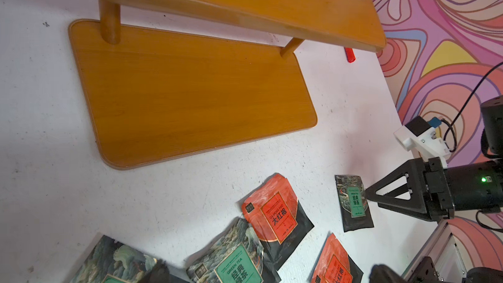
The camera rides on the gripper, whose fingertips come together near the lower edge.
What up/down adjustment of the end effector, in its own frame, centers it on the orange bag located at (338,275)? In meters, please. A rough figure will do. down: 0.18 m
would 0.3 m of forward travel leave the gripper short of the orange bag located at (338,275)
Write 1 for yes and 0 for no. 0
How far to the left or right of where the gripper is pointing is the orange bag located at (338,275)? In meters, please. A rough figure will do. right: 0.10 m
